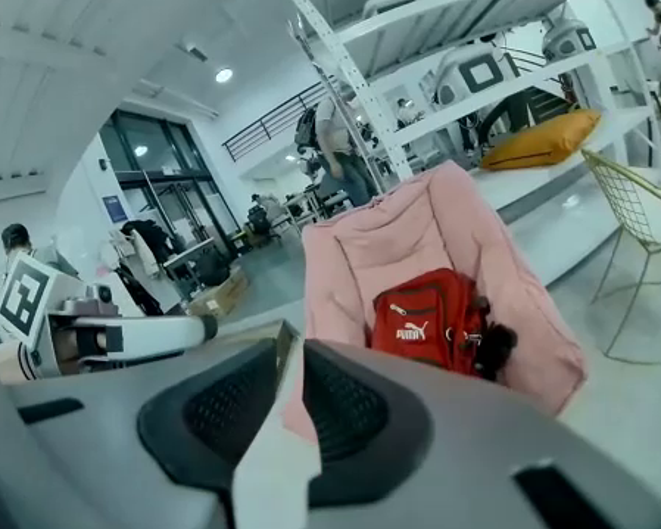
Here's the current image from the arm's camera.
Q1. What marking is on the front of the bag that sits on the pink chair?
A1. It has a white PUMA logo with a leaping cat.

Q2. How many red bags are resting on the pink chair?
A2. Just one

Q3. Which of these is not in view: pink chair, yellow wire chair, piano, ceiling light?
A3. Piano

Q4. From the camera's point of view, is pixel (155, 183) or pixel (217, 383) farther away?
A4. Pixel (155, 183).

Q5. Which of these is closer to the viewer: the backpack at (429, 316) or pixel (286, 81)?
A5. The backpack at (429, 316).

